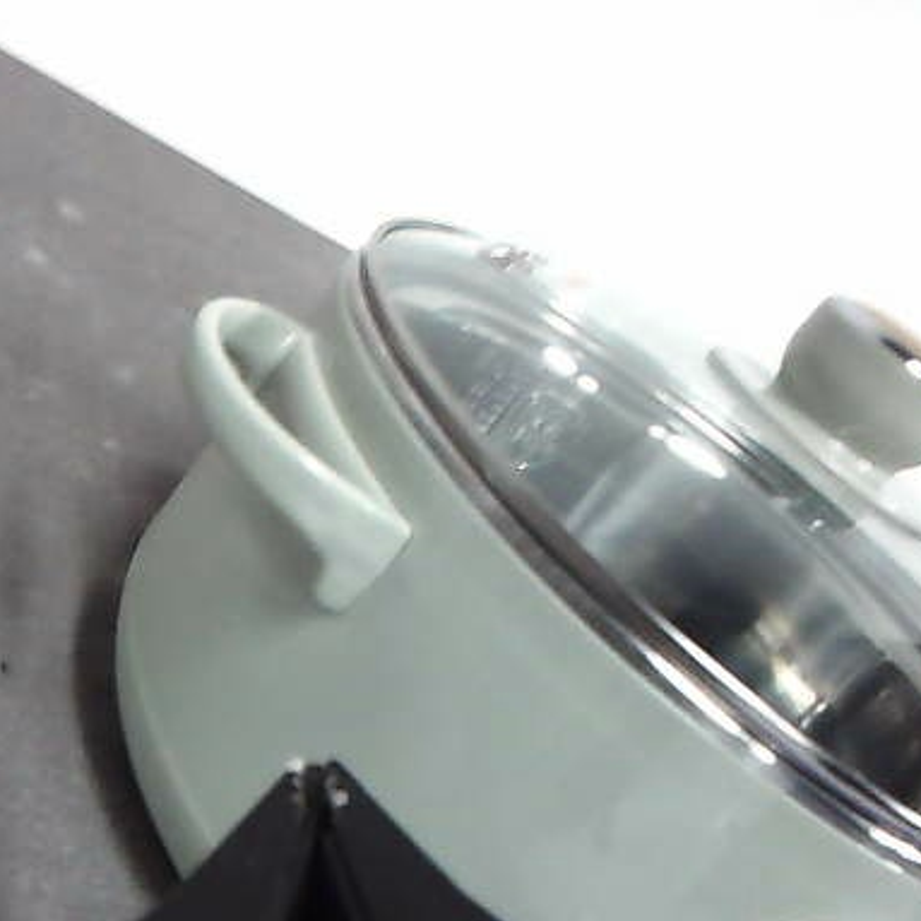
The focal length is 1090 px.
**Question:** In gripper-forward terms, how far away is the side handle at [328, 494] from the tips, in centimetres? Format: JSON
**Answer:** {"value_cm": 7.6}

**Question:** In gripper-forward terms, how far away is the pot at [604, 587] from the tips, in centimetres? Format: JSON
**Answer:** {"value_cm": 6.2}

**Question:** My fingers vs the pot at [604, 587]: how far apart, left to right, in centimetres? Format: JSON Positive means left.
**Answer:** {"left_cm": -5.0}

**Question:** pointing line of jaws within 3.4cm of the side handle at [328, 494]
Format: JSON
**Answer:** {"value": true}

